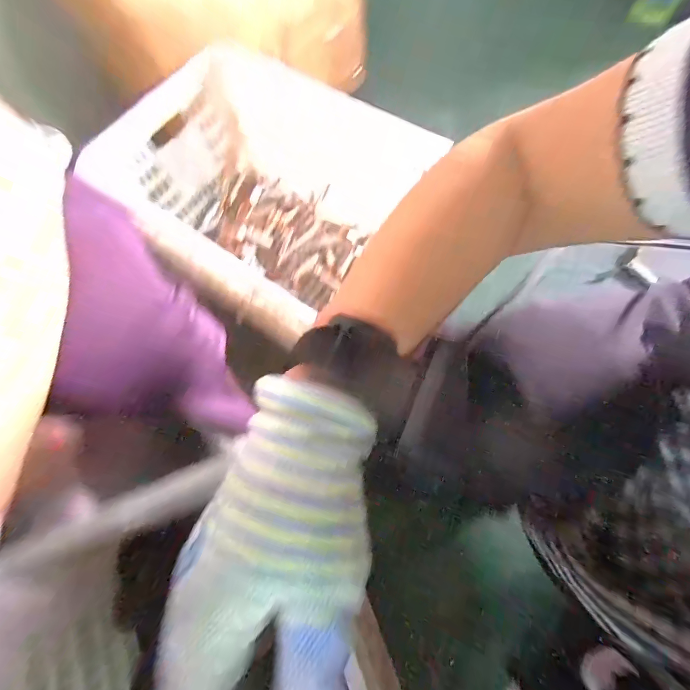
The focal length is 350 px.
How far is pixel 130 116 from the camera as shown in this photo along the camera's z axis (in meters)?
0.62

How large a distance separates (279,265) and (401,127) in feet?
1.28

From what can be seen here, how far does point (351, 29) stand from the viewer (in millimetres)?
914

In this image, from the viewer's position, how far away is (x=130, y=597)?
494 mm

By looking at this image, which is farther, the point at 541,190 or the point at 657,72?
the point at 541,190

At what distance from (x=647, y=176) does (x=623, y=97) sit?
0.04 metres

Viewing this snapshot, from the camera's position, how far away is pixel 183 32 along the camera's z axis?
0.85 m

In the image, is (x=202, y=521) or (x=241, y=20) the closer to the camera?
(x=202, y=521)

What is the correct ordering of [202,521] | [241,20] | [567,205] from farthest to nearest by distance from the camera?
[241,20]
[567,205]
[202,521]

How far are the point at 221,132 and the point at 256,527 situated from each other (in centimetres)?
84.3

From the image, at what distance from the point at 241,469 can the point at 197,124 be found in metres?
0.80

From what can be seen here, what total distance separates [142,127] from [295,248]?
351 millimetres

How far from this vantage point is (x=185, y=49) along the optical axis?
883 mm

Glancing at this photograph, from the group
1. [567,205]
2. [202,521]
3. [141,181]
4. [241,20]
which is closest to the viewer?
[202,521]

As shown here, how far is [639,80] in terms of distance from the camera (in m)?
0.15

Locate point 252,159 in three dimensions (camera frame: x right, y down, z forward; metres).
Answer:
(-0.231, -0.464, 0.870)

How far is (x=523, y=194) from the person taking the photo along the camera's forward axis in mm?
203

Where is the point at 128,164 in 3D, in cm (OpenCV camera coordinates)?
(-40.3, -33.8, 65.0)

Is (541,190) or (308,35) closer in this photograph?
(541,190)

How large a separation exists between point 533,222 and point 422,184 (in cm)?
7.0

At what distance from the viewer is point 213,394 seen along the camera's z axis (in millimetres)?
363

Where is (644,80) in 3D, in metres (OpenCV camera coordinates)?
(0.132, -0.117, 0.153)

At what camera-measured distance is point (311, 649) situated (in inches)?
4.90
